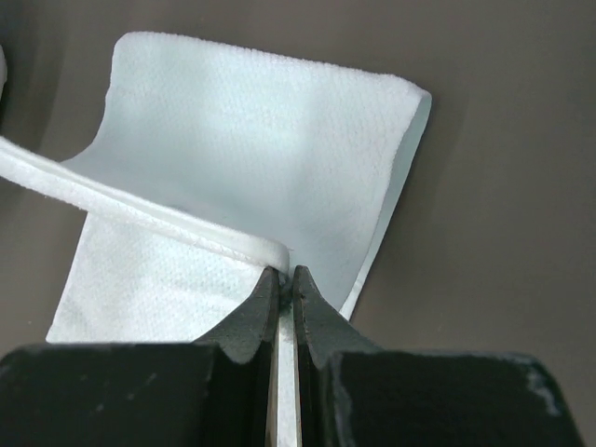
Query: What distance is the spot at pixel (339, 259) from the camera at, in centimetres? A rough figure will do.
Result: 22 centimetres
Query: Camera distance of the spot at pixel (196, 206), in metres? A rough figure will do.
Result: 0.25 metres
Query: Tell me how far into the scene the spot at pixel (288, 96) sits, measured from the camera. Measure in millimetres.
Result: 235 millimetres
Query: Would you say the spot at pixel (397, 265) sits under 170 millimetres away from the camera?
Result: no
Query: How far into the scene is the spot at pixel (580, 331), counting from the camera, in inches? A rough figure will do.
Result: 7 inches
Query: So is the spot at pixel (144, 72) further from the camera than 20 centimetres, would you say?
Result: yes
